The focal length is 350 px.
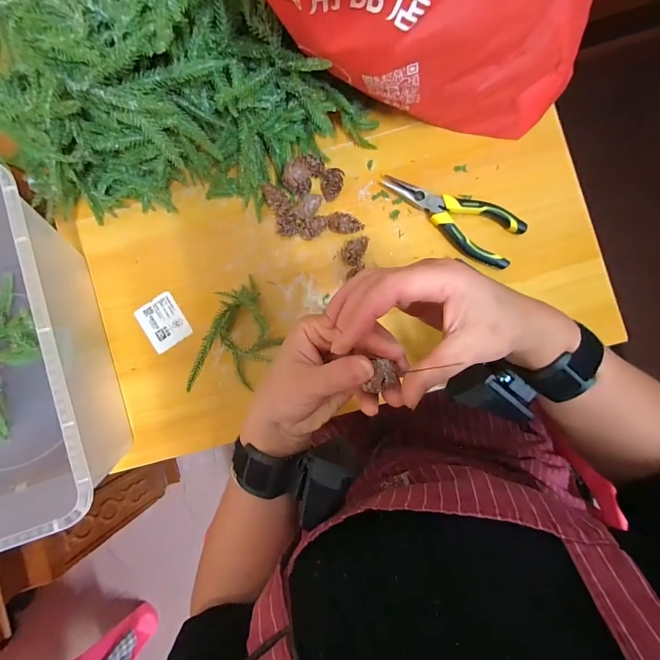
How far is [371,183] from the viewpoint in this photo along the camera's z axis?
40.3cm

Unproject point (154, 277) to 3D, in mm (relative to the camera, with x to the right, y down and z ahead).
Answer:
(-207, -62, 413)

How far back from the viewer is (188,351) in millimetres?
406

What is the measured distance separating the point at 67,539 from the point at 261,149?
26.01 inches

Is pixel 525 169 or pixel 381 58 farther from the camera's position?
pixel 525 169

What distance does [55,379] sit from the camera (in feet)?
0.889

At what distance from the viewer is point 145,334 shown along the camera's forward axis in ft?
1.345

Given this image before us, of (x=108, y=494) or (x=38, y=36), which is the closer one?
(x=38, y=36)

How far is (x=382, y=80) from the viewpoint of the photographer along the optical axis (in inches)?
12.31

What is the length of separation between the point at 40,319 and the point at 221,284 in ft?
0.559

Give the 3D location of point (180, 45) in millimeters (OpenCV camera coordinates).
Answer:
(-133, -254, 313)

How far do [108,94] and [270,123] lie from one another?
139mm

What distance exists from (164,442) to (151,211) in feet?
0.883

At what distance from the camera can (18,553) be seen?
1.592 feet

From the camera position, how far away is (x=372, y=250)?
0.402 m

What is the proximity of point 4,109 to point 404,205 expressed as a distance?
0.393 m

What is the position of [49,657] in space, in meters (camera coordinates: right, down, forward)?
(-0.733, 0.856, 0.917)

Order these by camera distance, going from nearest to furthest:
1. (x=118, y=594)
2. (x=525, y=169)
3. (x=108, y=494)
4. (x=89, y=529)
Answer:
(x=525, y=169) → (x=89, y=529) → (x=108, y=494) → (x=118, y=594)

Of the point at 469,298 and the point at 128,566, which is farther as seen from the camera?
the point at 128,566

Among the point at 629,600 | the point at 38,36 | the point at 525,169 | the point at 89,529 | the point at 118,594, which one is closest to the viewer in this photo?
the point at 629,600

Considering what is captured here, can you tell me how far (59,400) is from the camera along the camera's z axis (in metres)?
0.269

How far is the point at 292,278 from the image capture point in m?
0.402

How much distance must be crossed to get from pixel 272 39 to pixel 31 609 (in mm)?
1361
